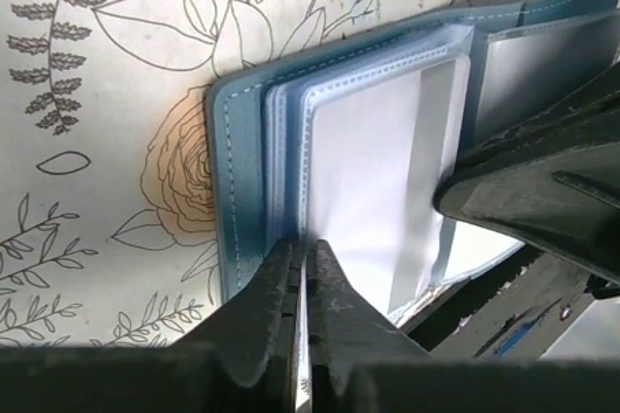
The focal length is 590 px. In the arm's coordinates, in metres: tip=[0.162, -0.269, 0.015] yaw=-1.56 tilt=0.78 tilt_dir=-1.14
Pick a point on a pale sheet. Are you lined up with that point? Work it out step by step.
Pale sheet: at (370, 185)
Where the gripper would land if lowered straight down: (277, 233)
Offset right in the image ≈ 0.020 m
Offset up in the image ≈ 0.014 m
Image right, in the arm's axes = (cos(yaw), sin(yaw)) = (cos(-1.56), sin(-1.56)) = (0.011, -1.000)
Image up, in the arm's axes = (-sin(yaw), cos(yaw)) = (1.000, 0.011)
Move = offset right * image right + offset up * image up = 0.020 * (0.011, -1.000) + 0.014 * (1.000, 0.011) = (0.014, -0.020) m
Target = tip + move = (0.162, -0.269) + (0.014, -0.020) = (0.176, -0.289) m
Distance to move = sqrt(0.014^2 + (-0.020)^2) = 0.024 m
Lined up (within 0.02 m)? 0.024 >= 0.02, so no
